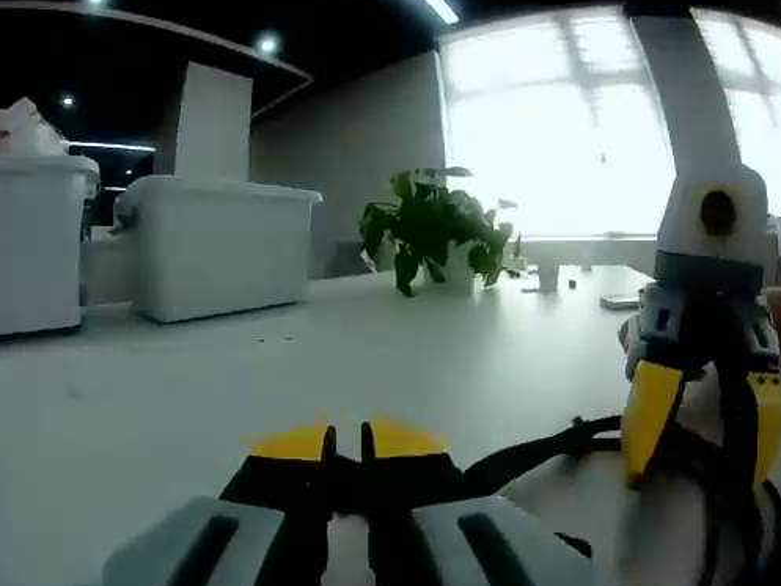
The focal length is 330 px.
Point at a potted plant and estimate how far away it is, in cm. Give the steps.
Position in the image: (439, 231)
Endpoints: (362, 238), (493, 222)
Size in the image = √((493 − 362)² + (238 − 222)²) = 132 px
True size ≈ 32.6 cm
Depth = focal length × true size / size in the image = 330 × 32.6 / 132 = 81.5 cm
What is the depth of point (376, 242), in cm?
80.1
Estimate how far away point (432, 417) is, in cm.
20.4
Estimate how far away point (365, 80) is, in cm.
292.2
